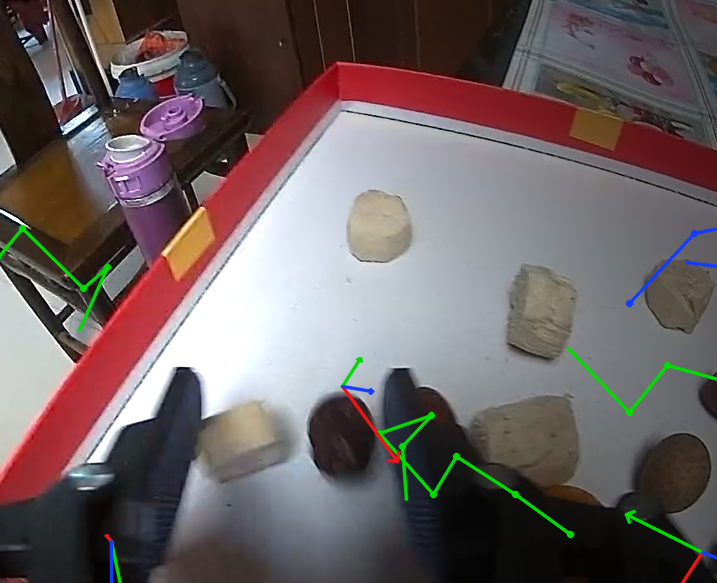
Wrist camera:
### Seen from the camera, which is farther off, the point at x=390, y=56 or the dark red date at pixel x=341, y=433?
The point at x=390, y=56 is more distant.

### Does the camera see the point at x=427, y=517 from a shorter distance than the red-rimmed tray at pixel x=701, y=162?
Yes.

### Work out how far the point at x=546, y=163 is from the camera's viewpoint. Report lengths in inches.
8.5 in from the camera.

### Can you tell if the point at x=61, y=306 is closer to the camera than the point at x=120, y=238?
No.

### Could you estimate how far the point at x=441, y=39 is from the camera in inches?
Somewhere near 50.1 in.

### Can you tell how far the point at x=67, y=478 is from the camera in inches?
Roughly 2.7 in from the viewpoint.

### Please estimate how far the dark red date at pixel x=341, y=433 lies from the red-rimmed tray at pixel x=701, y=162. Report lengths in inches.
I'd say 7.9 in.

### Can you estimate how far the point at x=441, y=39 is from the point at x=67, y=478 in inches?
Just about 56.3 in.

